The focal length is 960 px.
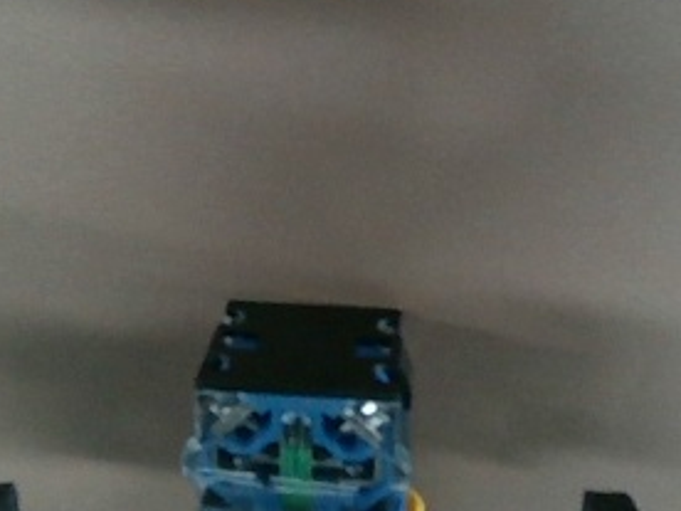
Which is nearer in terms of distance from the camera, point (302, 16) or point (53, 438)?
point (302, 16)

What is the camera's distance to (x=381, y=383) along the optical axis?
0.514 feet

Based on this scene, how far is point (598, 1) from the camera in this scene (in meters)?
0.147

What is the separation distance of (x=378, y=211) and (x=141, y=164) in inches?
1.64

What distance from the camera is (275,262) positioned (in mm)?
173

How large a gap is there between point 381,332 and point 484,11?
0.058m

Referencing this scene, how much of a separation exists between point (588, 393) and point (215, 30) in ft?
0.313

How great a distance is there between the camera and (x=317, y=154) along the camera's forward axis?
0.162 metres

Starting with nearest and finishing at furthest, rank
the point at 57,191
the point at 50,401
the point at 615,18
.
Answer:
1. the point at 615,18
2. the point at 57,191
3. the point at 50,401

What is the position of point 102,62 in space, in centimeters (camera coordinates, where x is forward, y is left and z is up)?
(15.7, 3.9, 3.2)

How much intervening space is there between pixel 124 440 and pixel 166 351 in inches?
0.90

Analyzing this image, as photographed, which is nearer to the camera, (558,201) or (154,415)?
(558,201)

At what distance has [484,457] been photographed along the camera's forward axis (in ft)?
0.622

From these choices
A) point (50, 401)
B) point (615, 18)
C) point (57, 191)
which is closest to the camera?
point (615, 18)

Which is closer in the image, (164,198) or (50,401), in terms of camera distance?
(164,198)

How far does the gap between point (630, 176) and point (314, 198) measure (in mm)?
54

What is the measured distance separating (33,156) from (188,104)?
2.9cm

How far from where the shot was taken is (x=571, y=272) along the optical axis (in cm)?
17.0

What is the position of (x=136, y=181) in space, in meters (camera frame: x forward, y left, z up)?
(0.167, 0.035, 0.013)

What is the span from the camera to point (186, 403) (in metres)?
0.188

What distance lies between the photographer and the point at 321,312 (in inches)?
6.84

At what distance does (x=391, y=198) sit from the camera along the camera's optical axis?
0.542ft

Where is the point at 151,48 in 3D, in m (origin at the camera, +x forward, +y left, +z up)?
(0.156, 0.031, 0.034)
